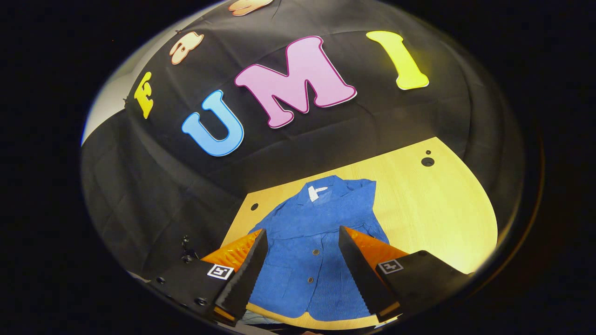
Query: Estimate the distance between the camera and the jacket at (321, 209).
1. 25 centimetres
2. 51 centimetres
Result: 2.
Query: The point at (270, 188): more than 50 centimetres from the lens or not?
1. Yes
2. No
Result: 1.
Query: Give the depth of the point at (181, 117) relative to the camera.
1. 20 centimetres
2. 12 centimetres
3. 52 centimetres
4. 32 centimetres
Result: 3.
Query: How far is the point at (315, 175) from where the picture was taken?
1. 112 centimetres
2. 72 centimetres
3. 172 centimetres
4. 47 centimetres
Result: 2.
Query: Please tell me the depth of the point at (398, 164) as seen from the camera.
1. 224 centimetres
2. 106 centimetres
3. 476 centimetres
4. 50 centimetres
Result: 4.
